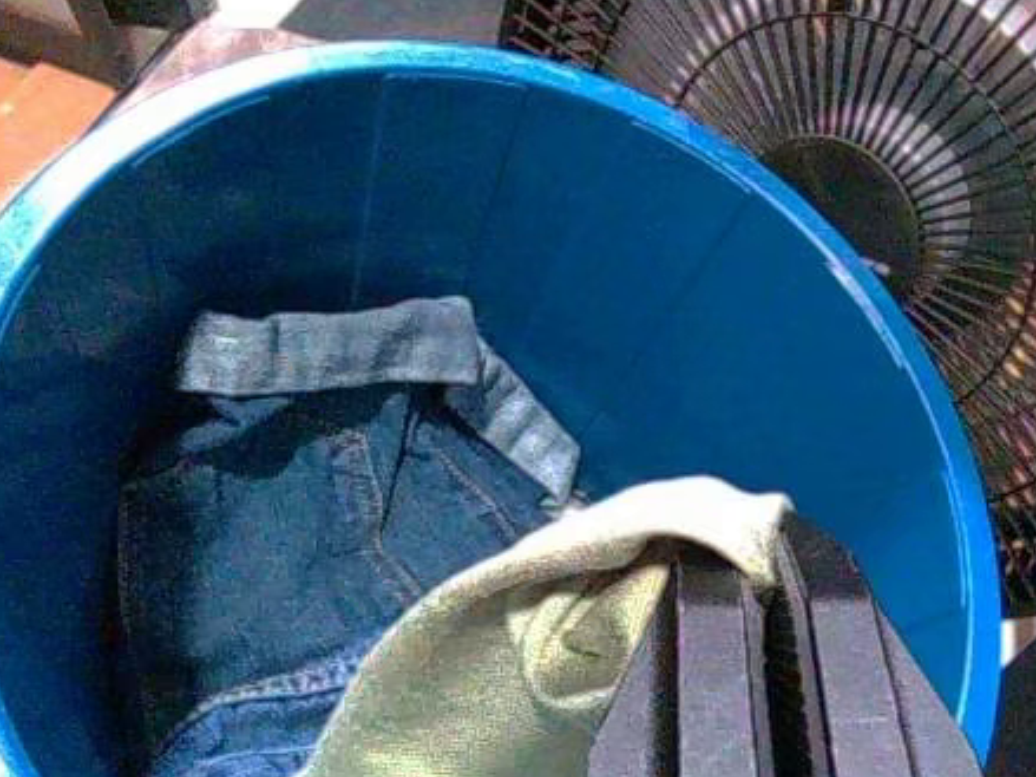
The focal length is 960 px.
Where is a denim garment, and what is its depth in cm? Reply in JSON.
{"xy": [366, 452], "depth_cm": 38.8}
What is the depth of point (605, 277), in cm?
39.3
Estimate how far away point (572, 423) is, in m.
0.45
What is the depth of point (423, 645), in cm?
11.3
